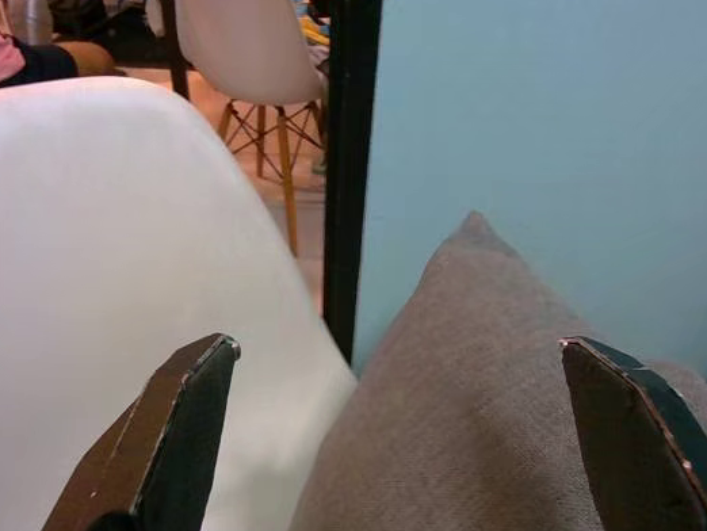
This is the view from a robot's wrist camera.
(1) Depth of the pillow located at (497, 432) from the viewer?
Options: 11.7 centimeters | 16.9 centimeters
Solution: 16.9 centimeters
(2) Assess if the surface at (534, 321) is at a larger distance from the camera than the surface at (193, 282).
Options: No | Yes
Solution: No
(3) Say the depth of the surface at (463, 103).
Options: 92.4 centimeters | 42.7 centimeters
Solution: 42.7 centimeters
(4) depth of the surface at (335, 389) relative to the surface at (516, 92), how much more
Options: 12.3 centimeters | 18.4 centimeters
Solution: 12.3 centimeters
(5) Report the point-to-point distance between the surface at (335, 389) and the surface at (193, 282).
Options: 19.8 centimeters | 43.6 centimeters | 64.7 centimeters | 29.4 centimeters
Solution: 19.8 centimeters
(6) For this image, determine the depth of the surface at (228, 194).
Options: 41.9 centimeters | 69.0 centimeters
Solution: 41.9 centimeters
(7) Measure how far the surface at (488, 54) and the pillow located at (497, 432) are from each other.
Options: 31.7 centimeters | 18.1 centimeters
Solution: 31.7 centimeters
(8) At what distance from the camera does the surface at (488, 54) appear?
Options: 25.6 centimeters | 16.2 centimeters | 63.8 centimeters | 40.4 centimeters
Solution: 40.4 centimeters
